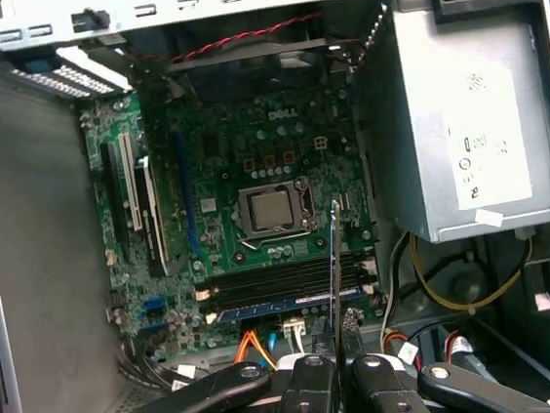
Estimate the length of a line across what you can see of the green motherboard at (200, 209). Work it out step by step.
Real size ≈ 24.3 cm
Edge pixels: (102, 225), (365, 185)
Size in the image = √((365 - 102)² + (225 - 185)²) = 266 px
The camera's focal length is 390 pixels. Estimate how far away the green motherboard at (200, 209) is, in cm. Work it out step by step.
Depth = focal length · real size / size in the image = 390 · 24.3 / 266 = 35.6 cm
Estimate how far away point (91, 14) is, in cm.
19.2
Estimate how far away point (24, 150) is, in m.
0.275
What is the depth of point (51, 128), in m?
0.310
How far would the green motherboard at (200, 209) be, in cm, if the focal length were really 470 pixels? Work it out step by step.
Depth = focal length · real size / size in the image = 470 · 24.3 / 266 = 42.9 cm
